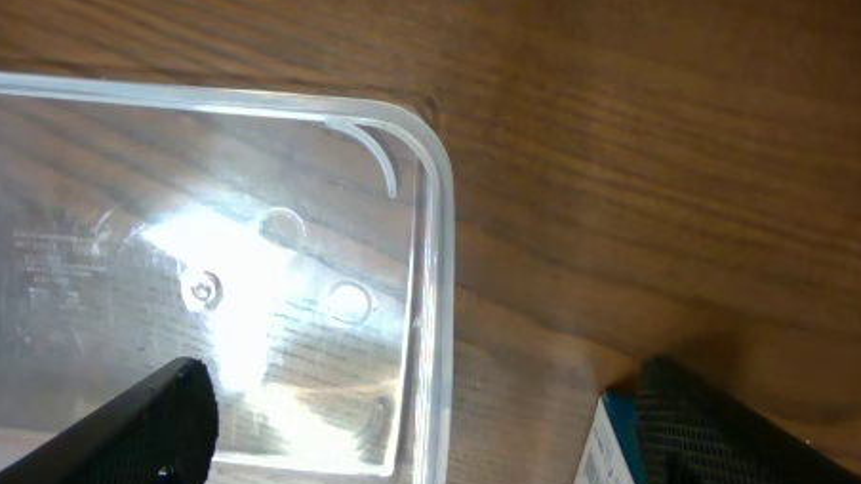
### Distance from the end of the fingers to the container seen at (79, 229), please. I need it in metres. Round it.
0.21 m

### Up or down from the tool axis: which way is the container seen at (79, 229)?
down

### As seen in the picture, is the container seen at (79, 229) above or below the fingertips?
above

